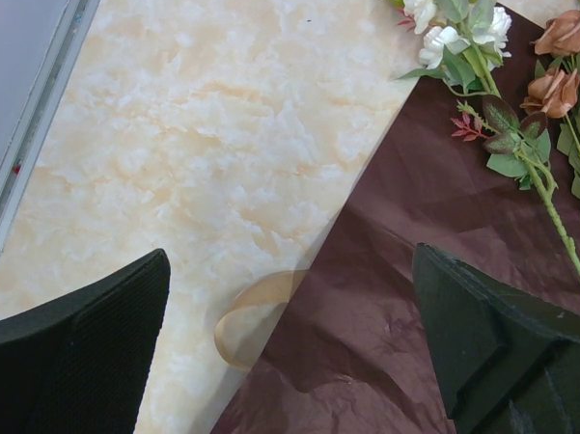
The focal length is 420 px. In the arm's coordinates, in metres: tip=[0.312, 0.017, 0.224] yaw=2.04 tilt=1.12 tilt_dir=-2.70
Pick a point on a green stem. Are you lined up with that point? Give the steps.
Green stem: pixel (566, 238)
Spot straight below the gripper: (282, 286)
Offset right in the image: about 0.243 m
Offset up in the image: about 0.038 m
Image right, in the arm's axes = (cos(yaw), sin(yaw)) = (cos(2.04), sin(2.04)) = (-0.452, 0.892)
Image up, in the arm's axes = (-sin(yaw), cos(yaw)) = (-0.892, -0.452)
Move = offset right * image right + offset up * image up = 0.243 * (-0.452, 0.892) + 0.038 * (-0.892, -0.452) = (-0.144, 0.200) m
New position = tip + move = (0.312, 0.017) + (-0.144, 0.200) = (0.168, 0.217) m
Distance to move = sqrt((-0.144)^2 + 0.200^2) = 0.246 m
Lined up (within 0.02 m)? 0.246 >= 0.02, so no
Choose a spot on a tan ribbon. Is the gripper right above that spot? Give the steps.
Tan ribbon: pixel (273, 288)
Spot straight below the gripper: (282, 286)
Offset right in the image: about -0.007 m
Offset up in the image: about -0.002 m
Image right, in the arm's axes = (cos(yaw), sin(yaw)) = (cos(2.04), sin(2.04)) = (-0.452, 0.892)
Image up, in the arm's axes = (-sin(yaw), cos(yaw)) = (-0.892, -0.452)
Move = offset right * image right + offset up * image up = -0.007 * (-0.452, 0.892) + (-0.002) * (-0.892, -0.452) = (0.005, -0.005) m
New position = tip + move = (0.312, 0.017) + (0.005, -0.005) = (0.317, 0.012) m
Distance to move = sqrt(0.005^2 + (-0.005)^2) = 0.007 m
Lined up (within 0.02 m)? 0.007 < 0.02, so yes
